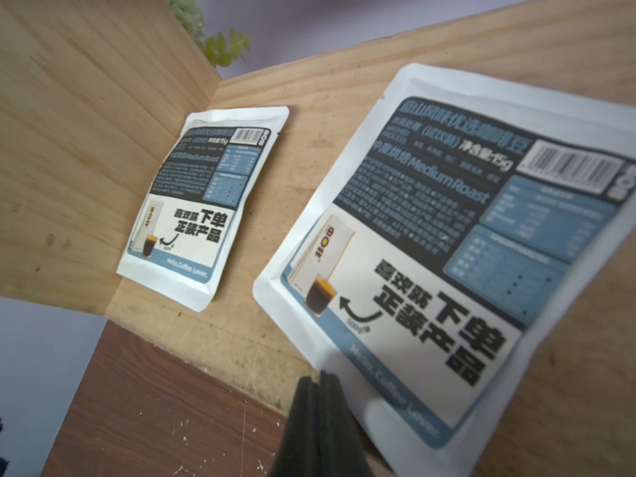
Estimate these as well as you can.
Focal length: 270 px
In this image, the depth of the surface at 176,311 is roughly 154 mm.
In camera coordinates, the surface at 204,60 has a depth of 220 mm.
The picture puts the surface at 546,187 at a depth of 93 mm.
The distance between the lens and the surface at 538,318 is 85 mm.
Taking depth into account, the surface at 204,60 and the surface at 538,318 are 266 mm apart.
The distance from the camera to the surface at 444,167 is 107 mm.
